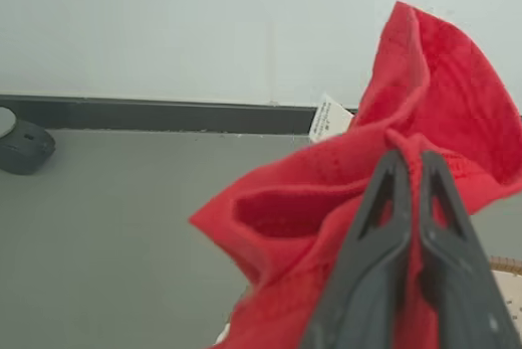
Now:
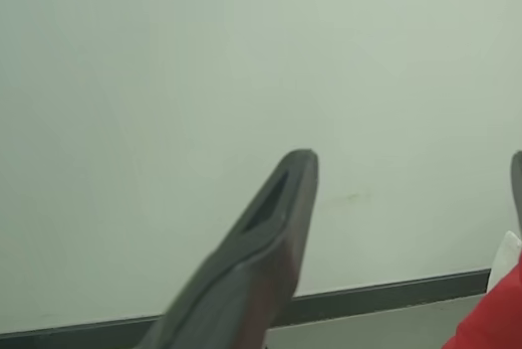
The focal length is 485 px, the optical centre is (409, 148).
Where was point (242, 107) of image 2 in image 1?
out of view
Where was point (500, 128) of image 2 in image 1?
out of view
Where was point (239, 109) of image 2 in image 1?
out of view
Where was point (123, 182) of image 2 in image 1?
out of view
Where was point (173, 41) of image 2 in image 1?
out of view
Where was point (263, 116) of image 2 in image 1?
out of view
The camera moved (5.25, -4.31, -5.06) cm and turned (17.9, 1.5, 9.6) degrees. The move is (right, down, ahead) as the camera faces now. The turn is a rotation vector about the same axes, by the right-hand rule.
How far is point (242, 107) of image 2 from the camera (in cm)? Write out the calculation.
In image 1: out of view, so can't triangulate
Depth by eye: about 50.2 cm
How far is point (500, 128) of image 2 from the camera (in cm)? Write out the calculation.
In image 1: out of view, so can't triangulate
Depth by eye: about 61.6 cm
